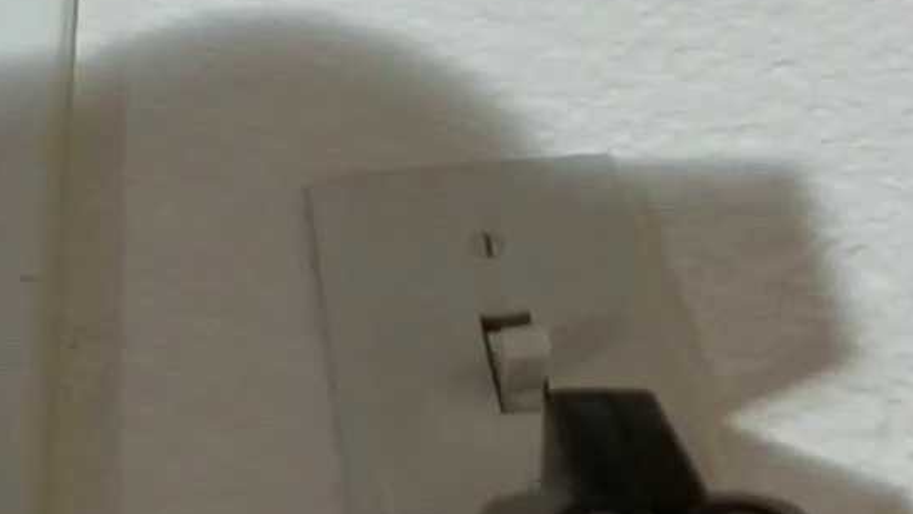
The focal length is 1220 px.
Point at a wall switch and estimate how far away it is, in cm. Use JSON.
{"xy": [489, 262], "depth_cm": 25.0}
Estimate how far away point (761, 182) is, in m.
0.277
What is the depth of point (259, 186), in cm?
27.0
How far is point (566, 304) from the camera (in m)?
0.244
